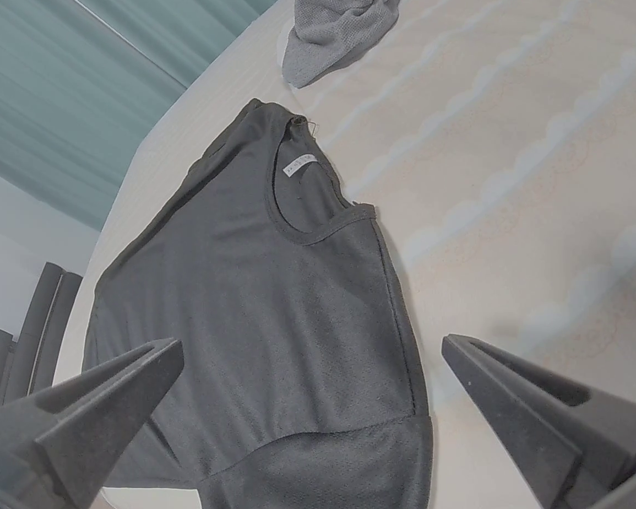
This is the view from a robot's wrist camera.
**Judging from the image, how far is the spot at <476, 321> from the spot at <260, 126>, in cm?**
33.6 cm.

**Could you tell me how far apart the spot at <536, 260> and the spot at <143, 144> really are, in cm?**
152.5 cm.

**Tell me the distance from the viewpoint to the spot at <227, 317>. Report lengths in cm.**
25.0 cm.

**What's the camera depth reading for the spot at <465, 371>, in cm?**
8.4 cm.

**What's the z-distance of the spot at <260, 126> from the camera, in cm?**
35.1 cm.

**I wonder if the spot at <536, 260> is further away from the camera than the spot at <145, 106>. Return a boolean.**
False

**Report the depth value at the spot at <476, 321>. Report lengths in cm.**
13.8 cm.

